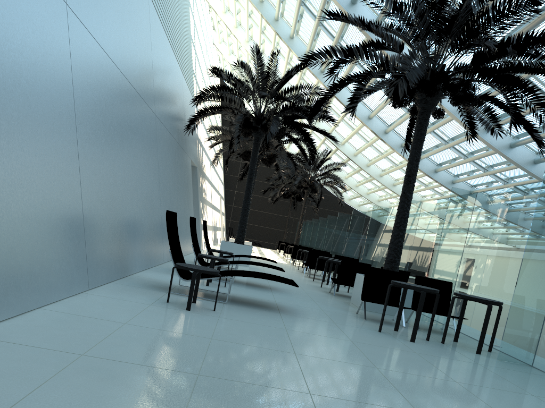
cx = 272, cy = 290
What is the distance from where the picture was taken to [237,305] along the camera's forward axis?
6.73 meters

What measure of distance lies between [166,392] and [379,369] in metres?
2.37

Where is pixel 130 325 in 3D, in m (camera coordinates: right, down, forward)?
(-1.33, 0.33, 4.34)

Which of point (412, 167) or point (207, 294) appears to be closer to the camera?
point (207, 294)

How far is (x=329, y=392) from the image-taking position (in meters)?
3.49

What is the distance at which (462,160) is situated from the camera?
18.2 metres

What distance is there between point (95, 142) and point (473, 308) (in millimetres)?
6663

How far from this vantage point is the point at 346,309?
8.60 meters

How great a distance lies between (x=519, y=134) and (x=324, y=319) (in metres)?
11.7

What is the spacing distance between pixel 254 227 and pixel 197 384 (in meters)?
36.8

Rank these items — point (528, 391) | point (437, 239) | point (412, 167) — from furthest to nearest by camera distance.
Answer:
point (437, 239), point (412, 167), point (528, 391)

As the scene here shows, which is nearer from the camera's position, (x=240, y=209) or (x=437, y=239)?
(x=437, y=239)

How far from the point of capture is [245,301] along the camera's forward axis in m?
7.24

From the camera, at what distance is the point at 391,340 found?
20.6ft

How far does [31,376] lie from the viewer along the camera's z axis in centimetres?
271

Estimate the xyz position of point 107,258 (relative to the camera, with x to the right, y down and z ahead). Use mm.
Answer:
(-2293, -435, 6458)

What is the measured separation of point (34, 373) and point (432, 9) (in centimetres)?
914

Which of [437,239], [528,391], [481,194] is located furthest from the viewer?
[437,239]

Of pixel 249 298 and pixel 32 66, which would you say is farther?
pixel 249 298

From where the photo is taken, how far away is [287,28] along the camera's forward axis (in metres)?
19.8

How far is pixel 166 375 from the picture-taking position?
3181 millimetres

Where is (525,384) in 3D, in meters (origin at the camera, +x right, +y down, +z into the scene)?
(2.80, 1.04, 5.14)

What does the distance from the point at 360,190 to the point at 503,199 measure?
25.7m
